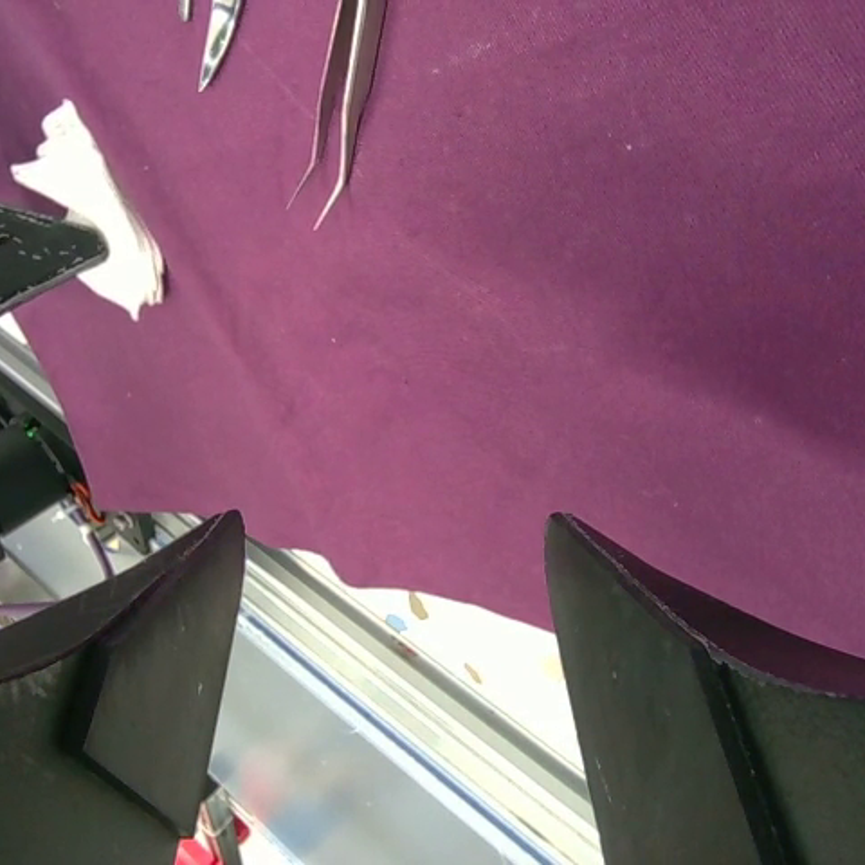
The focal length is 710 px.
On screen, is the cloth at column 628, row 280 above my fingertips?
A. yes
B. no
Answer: A
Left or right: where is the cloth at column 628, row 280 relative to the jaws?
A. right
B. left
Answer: A
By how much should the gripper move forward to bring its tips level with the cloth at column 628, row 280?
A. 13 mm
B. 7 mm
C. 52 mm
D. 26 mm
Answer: C
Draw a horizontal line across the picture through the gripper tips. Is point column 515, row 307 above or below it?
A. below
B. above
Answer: B
